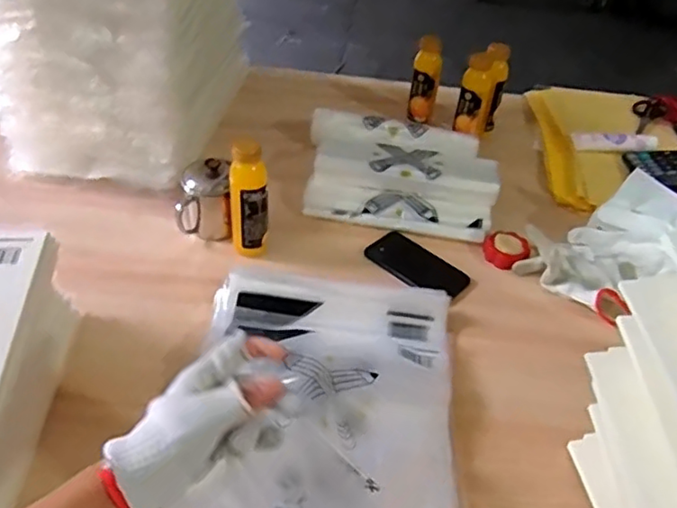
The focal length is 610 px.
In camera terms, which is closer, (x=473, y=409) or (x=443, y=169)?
(x=473, y=409)

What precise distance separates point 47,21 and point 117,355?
1.402 feet

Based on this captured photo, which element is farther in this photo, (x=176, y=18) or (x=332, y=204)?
(x=332, y=204)

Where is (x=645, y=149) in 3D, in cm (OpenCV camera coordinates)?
(54.5, -18.4, 108.7)

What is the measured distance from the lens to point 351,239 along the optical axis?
93.2 centimetres

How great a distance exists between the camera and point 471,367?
0.775m

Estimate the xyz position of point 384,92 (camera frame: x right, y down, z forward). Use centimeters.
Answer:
(9.3, -32.4, 123.1)

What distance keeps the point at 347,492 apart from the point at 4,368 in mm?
327

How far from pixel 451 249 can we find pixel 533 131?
0.418 metres

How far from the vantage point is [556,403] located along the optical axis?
729mm

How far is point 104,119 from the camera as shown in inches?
35.26

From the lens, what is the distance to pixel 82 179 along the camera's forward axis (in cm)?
97.4

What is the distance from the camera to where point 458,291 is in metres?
0.867

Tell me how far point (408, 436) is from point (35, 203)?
0.740 meters

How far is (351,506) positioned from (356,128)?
660 mm

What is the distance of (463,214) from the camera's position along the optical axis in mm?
935

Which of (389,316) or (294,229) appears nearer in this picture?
(389,316)

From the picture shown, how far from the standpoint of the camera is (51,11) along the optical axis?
29.85 inches

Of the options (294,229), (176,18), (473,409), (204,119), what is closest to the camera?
(473,409)

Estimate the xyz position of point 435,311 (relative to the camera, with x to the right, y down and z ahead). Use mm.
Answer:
(127, 75, 804)

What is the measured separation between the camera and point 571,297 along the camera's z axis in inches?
33.22

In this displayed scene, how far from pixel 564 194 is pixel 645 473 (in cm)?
63.1

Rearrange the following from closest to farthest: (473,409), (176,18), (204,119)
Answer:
(473,409), (176,18), (204,119)
